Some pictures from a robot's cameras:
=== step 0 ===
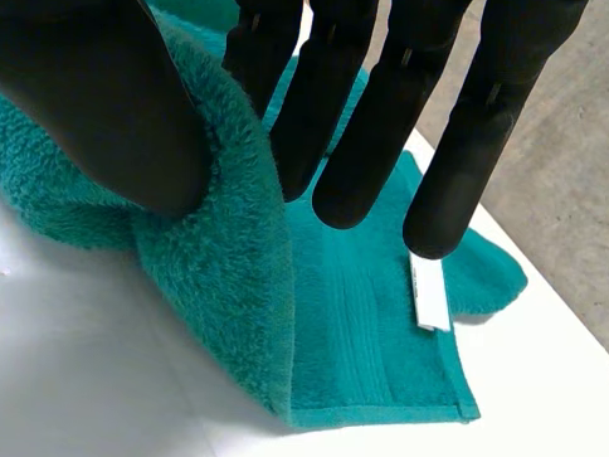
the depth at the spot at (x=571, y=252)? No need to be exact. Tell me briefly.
Around 587 mm.
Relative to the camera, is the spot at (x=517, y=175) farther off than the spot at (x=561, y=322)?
Yes
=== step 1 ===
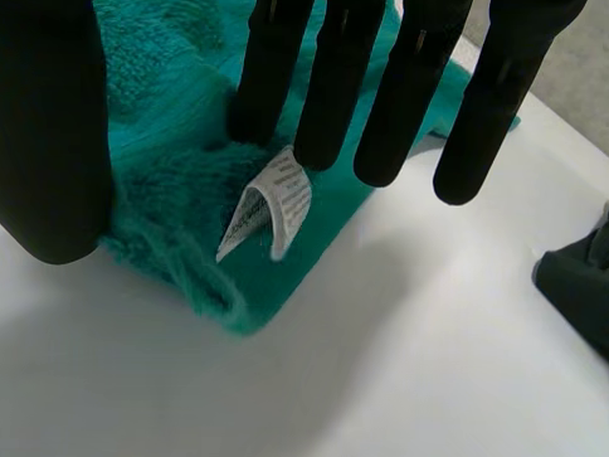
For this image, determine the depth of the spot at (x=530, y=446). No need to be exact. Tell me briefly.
That's 152 mm.
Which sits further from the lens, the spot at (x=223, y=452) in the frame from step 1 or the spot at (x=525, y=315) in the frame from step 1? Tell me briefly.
The spot at (x=525, y=315) in the frame from step 1 sits farther back.
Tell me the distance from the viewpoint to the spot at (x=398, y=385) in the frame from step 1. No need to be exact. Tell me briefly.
143 mm, roughly.
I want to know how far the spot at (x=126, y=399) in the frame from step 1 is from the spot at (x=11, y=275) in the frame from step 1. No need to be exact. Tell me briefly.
Around 40 mm.
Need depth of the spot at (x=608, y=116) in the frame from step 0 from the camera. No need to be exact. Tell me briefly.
The camera is 563 mm from the spot at (x=608, y=116) in the frame from step 0.
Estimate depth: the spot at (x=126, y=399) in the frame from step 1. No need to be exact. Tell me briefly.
The depth is 103 mm.
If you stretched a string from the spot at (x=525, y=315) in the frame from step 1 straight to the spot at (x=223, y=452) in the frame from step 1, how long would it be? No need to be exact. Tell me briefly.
145 mm
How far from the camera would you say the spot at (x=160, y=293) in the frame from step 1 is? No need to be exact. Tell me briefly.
Its depth is about 124 mm.
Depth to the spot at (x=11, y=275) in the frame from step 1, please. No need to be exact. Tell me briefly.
Looks like 109 mm.
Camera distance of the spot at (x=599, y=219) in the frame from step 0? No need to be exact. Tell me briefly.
It's 570 mm away.
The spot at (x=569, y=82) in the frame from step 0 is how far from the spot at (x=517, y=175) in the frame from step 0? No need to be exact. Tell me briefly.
116 mm
